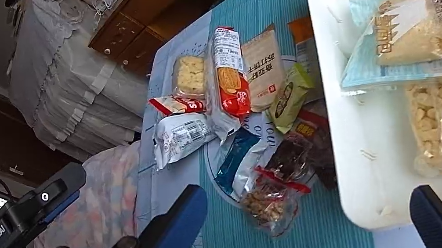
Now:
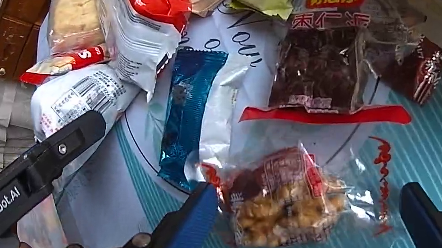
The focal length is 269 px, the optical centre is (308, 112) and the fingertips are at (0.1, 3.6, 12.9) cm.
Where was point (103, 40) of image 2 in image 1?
[204, 99]
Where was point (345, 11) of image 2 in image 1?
[305, 138]
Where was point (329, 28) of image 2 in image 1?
[296, 144]
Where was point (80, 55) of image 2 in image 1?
[190, 105]
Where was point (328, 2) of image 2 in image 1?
[302, 132]
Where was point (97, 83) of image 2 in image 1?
[197, 126]
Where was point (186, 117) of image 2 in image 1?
[234, 160]
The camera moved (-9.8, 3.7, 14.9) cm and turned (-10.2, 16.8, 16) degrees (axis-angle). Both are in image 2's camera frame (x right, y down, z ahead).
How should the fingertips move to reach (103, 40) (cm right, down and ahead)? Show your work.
Same point in image 1: (204, 99)
Lens distortion: too large to triangulate
Estimated depth ≈ 16.9 cm
Right of the camera ≈ -17.1 cm
Down from the camera ≈ -5.9 cm
Offset = (right, down, depth) - fingertips = (-17.1, -5.9, 16.9) - (0.1, 3.6, 12.9) = (-17.2, -9.5, 4.0) cm
Would the fingertips close on that exact spot? no
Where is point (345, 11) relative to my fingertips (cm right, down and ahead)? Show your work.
Same point in image 1: (305, 138)
Lens distortion: small
Without the rotation = (305, 138) rotated by (10.2, -16.8, -16) degrees = (225, 102)
Parallax in x = 225 - 345 = -120 px
Pixels from centre = 225 - 308 = -83 px
Depth = (focal length · move right - pixels from centre · move ahead) / parallax = (269 · (-9.8) - (-83) · 14.9) / (-120) = (-2636.2 - (-1236.7)) / (-120) = -1399.5 / (-120) = 11.7 cm
Right of the camera ≈ 1.7 cm
Down from the camera ≈ -4.6 cm
Offset = (right, down, depth) - fingertips = (1.7, -4.6, 11.7) - (0.1, 3.6, 12.9) = (1.6, -8.2, -1.2) cm
Would the fingertips close on that exact spot? no
